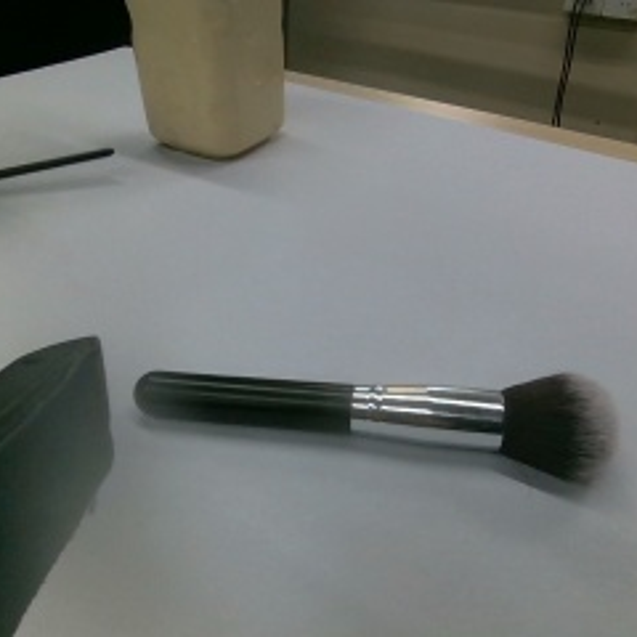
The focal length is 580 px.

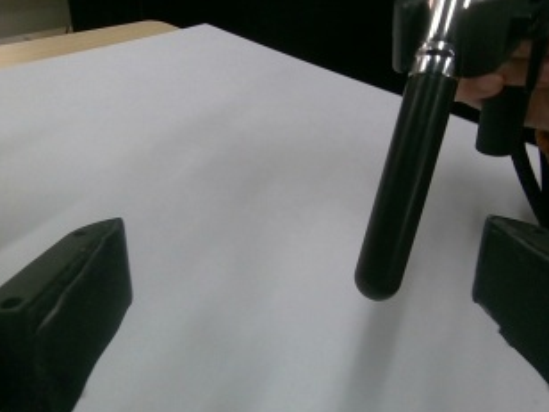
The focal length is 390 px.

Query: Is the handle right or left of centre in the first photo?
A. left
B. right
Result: A. left
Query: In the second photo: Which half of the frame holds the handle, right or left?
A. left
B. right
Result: B. right
